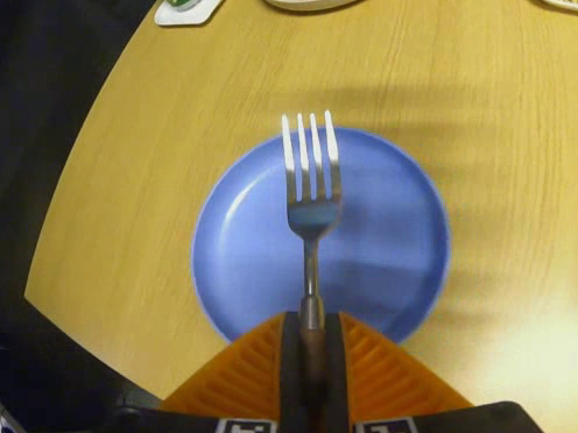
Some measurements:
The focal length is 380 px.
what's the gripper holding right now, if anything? it's holding a metal fork by the handle.
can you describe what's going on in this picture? a gripper with orange fingers is holding a metal fork over a round blue plate on a light wooden table. a few pale objects are partly visible along the top edge. the area past the left side of the table is dark.
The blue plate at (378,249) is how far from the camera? About 0.279 metres.
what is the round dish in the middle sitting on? a light wooden table
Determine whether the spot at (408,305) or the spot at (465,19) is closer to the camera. The spot at (408,305).
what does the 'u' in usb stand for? universal
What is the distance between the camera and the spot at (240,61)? About 0.411 metres.
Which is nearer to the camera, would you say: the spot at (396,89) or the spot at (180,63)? The spot at (396,89).
